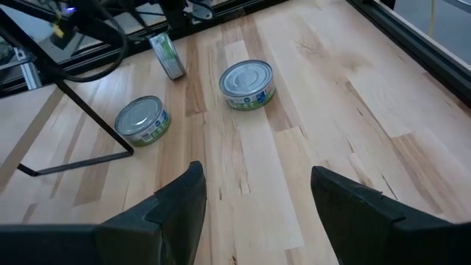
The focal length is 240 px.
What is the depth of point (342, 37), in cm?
42.1
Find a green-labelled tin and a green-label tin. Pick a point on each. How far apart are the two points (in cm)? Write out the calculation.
Green-labelled tin: at (143, 118), depth ≈ 38.0 cm
Green-label tin: at (160, 43), depth ≈ 44.0 cm
Gap across the image ≈ 14.5 cm
Depth gap = 44.0 - 38.0 = 6.0 cm
Total distance = sqrt(gap across the image^2 + depth gap^2) = sqrt(14.5^2 + 6.0^2) = 15.7 cm
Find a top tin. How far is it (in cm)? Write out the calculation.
Pixel: (247, 77)
Opposite edges: (219, 85), (272, 71)
Span in the image = sqrt((272 - 219)^2 + (85 - 71)^2) = 55 px
True span ≈ 8.4 cm
Distance from the camera = focal length * true span / span in the image = 240 * 8.4 / 55 = 36.7 cm
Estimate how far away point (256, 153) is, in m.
0.318
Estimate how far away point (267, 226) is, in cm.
25.6
